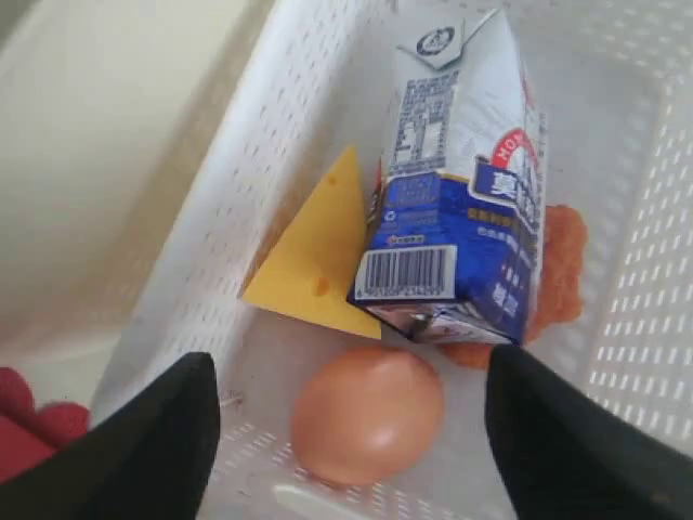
Input: What is the depth gap between the gripper fingertips and the milk carton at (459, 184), along the approach direction only in centimetres? Answer in JSON.
Output: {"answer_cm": 5.1}
Input: Would the gripper have to move left or right to meet the milk carton? Answer in JSON.
Output: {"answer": "right"}
Input: how far is the orange toy off the gripper centerline, left or right in centimetres? Answer in JSON. Count right as positive.
Output: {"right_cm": 7.5}
Input: remaining gripper advance to the orange toy in centimetres? Answer in JSON.
Output: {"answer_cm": 7.4}
Input: lateral offset of the cheese wedge from the gripper fingers in centimetres? Answer in JSON. Count right as positive.
Output: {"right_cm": -1.0}
Input: What's the move from fingertips to the toy egg, per gripper axis in centimetres? Answer in JSON. Use signs: + is right and up and forward.
Output: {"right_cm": 0.6, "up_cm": -3.8, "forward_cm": 3.7}
Input: How far does the hand need to go straight ahead to be even with the cheese wedge in centimetres? Answer in JSON.
Output: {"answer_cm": 7.3}
Input: As viewed from the wrist camera, by how much is the milk carton above or below the gripper's line in centimetres? Answer in JSON. Count up as positive.
Output: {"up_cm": 3.4}
